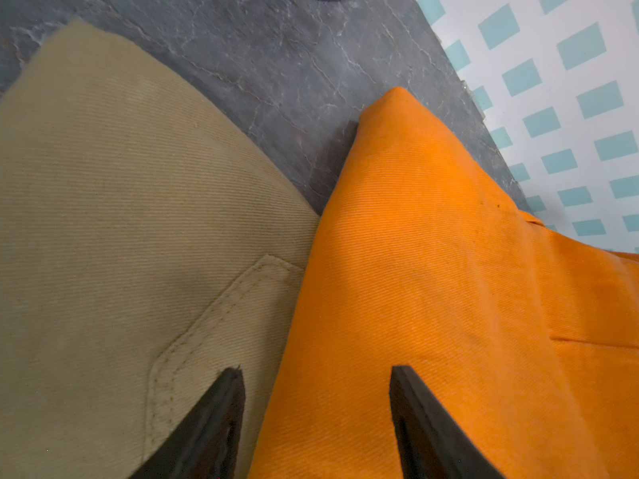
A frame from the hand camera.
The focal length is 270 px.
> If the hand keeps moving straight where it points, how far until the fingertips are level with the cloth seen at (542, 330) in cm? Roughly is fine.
approx. 10 cm
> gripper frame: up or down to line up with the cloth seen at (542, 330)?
down
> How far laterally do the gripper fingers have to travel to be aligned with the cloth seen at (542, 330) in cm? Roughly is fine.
right: 18 cm
